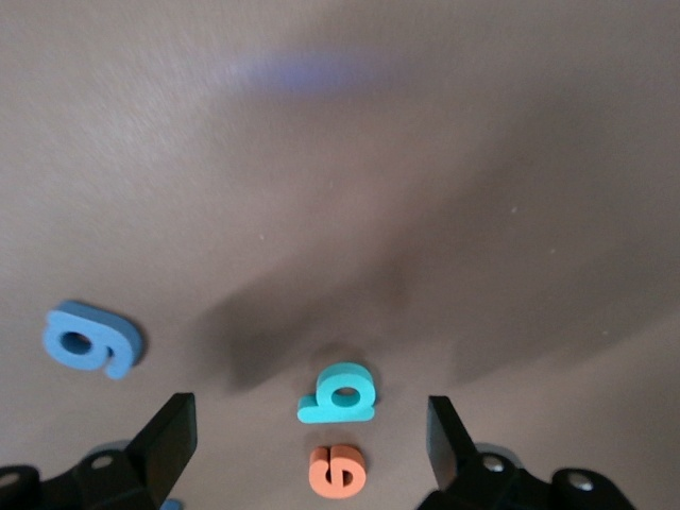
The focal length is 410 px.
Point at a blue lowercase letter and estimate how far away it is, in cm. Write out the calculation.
Location: (92, 341)
Endpoints: (83, 370), (102, 309)
Span in pixels = √((102 − 83)² + (370 − 309)²) = 64 px
Physical span ≈ 2.5 cm
Depth = focal length × physical span / span in pixels = 410 × 2.5 / 64 = 16.0 cm
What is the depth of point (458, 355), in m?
0.170
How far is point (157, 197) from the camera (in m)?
0.143
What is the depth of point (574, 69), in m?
0.131
